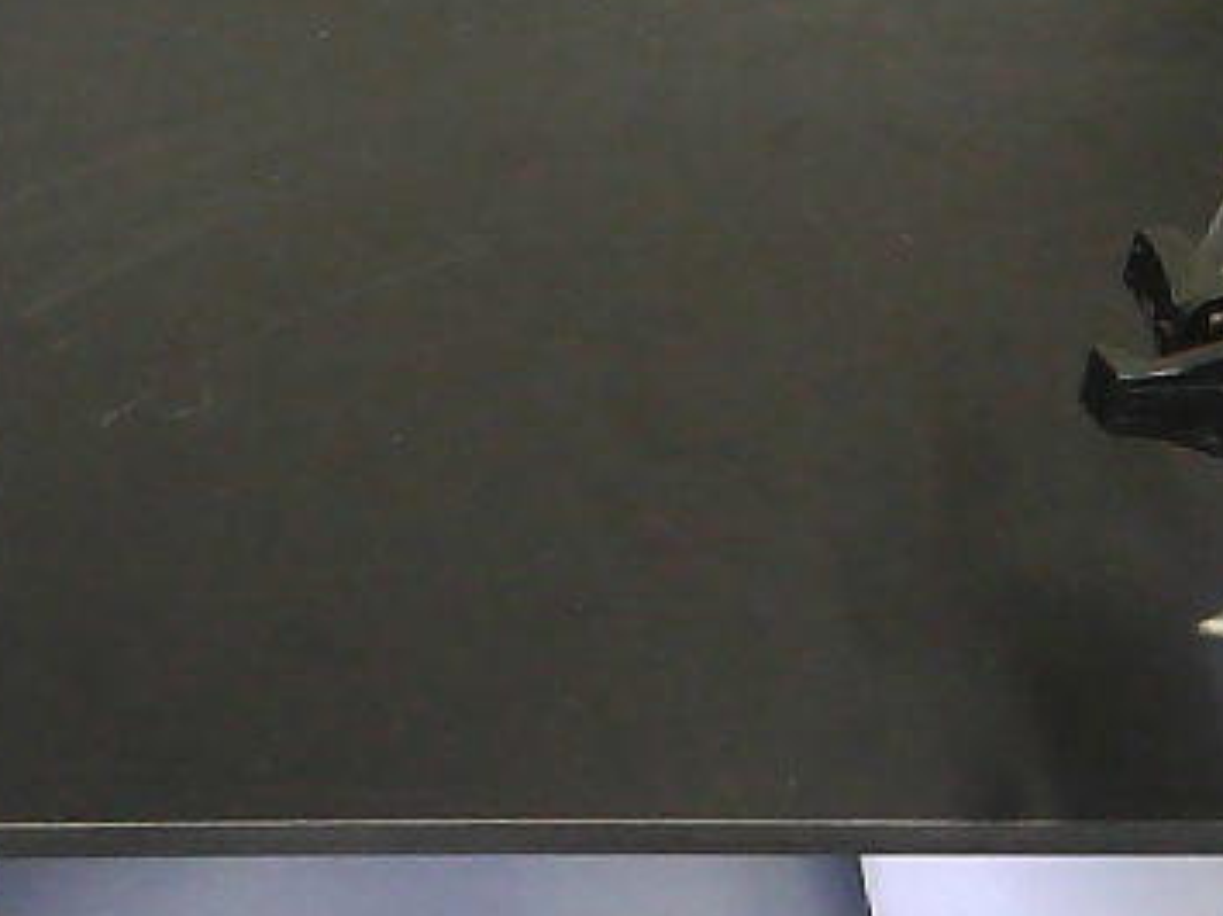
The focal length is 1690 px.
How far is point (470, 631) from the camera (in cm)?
60.3
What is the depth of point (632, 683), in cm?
58.8
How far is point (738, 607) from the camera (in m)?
0.607
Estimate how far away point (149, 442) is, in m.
0.656
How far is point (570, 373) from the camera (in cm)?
67.7
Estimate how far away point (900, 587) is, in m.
0.615
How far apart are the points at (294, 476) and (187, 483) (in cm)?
4.0
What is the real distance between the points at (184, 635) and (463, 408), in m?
0.147
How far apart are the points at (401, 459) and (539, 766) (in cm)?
13.9
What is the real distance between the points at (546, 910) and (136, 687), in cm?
81.9
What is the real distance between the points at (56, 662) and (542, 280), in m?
0.258
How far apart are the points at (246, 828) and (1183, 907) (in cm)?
46.0
